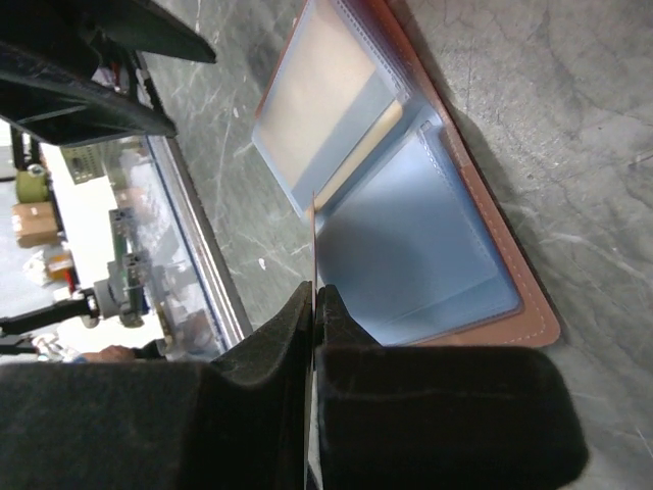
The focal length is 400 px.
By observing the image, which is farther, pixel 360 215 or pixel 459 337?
pixel 360 215

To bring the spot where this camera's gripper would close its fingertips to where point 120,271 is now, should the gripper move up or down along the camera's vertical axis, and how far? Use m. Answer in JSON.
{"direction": "down", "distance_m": 0.061}

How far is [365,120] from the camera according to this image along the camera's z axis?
0.485 ft

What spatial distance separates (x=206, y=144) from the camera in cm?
33.7

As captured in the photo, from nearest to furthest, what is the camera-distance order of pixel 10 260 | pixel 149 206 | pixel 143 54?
pixel 143 54 < pixel 149 206 < pixel 10 260

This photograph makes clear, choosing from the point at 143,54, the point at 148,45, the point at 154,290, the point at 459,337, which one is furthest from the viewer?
the point at 154,290

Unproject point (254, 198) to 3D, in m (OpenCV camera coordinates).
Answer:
(-0.055, -0.030, 0.278)

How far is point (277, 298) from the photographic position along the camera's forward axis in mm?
286

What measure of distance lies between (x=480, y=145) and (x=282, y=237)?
156mm

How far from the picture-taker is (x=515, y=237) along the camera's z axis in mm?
123

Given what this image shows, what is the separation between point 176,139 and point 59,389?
41.8 centimetres

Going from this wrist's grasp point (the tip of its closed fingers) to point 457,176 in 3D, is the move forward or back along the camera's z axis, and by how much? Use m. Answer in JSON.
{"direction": "back", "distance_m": 0.024}

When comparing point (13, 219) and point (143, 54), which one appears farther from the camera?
point (13, 219)

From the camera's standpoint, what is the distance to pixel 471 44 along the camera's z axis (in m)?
0.120

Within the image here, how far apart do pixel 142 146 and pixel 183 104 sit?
254mm

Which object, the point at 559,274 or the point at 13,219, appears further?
the point at 13,219

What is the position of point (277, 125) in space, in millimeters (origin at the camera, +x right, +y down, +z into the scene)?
(-28, -57, 196)

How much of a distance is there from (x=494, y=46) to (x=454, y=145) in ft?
0.099

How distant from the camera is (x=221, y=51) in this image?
0.883 feet

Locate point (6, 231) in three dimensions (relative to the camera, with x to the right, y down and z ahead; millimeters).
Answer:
(-2220, -74, 2687)

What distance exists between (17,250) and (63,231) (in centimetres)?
31.3

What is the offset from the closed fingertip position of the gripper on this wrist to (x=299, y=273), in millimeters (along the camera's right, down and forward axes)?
(-18, 2, 98)

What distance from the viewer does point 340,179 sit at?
0.557ft

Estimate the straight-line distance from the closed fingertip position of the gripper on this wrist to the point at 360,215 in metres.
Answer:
0.034

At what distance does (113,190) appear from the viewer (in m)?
0.989

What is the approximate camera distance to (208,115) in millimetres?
317

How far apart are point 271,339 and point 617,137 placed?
95 mm
